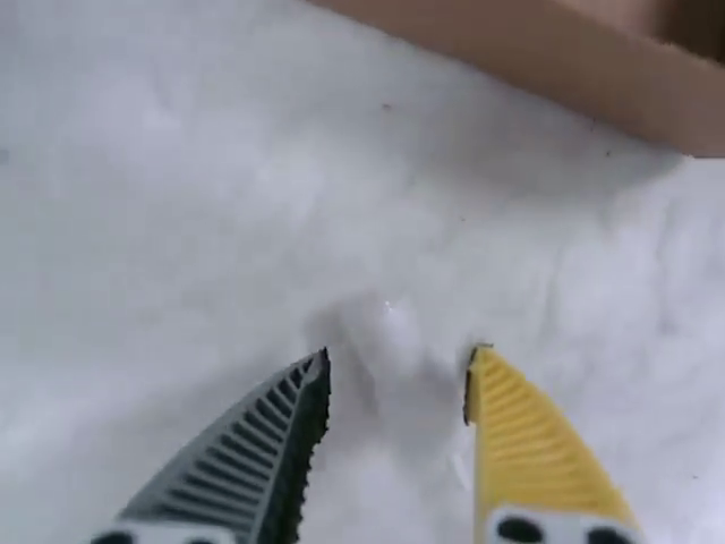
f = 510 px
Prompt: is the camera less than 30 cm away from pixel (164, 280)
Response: yes

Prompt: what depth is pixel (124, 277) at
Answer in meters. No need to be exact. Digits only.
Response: 0.13

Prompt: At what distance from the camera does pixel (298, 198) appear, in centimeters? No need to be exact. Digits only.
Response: 14

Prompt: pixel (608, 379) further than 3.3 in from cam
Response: yes

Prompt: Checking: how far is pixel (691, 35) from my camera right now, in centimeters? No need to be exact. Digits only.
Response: 15

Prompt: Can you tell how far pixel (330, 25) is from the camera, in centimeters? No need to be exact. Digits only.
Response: 14

